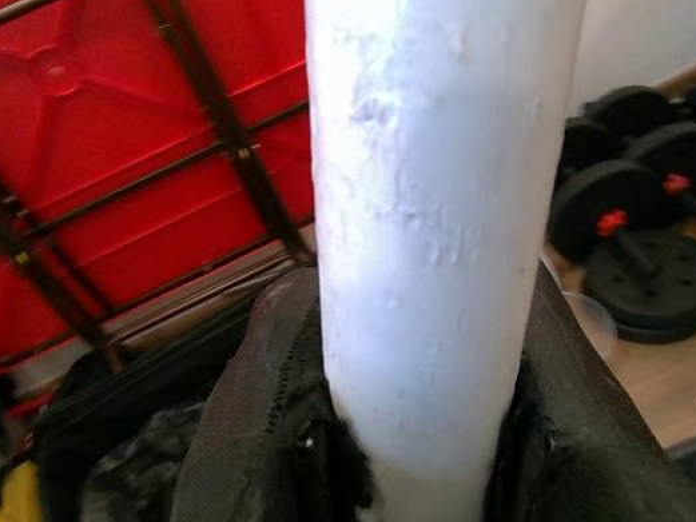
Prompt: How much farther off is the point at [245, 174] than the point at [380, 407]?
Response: Relative to the camera, the point at [245, 174] is deeper than the point at [380, 407] by 83.3 cm.

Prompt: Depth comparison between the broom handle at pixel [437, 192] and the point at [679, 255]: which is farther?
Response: Of the broom handle at pixel [437, 192] and the point at [679, 255], the one sitting further away is the point at [679, 255].

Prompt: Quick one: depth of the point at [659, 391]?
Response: From the viewpoint of this photo, the point at [659, 391] is 84.5 cm away.

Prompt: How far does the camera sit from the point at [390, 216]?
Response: Relative to the camera, the point at [390, 216] sits at a depth of 5.6 cm.

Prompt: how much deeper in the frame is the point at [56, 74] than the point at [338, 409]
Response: The distance from the camera to the point at [56, 74] minus the distance to the point at [338, 409] comes out to 70.5 cm.

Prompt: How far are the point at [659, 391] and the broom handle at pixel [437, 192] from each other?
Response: The distance from the point at [659, 391] to the broom handle at pixel [437, 192] is 93.7 cm.

